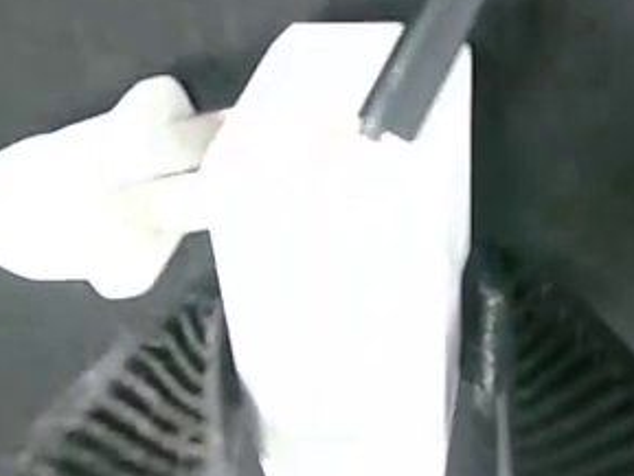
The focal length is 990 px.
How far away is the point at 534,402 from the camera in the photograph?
4.00 inches

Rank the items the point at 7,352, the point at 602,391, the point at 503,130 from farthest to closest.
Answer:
the point at 7,352, the point at 503,130, the point at 602,391

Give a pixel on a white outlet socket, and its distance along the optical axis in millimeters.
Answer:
(343, 185), 95 millimeters

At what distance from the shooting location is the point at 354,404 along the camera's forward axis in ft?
0.382

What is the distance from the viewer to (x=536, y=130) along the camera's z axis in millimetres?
126

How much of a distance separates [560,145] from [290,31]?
3.9 centimetres

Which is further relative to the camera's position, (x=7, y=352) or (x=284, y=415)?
(x=7, y=352)

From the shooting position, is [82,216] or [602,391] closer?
[602,391]

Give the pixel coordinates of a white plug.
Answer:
(29, 213)

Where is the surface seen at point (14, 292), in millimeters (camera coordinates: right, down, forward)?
(-48, 8, 168)

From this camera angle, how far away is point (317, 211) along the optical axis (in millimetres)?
98

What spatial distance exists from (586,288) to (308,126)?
0.191ft

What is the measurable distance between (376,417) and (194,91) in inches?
2.06

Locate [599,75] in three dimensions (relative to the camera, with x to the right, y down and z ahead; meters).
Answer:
(0.035, -0.020, 0.120)

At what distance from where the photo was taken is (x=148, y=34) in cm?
13.5

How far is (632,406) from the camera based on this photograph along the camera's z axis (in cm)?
10.0

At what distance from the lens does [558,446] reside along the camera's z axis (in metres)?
0.096

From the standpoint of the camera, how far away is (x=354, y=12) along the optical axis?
5.06 inches
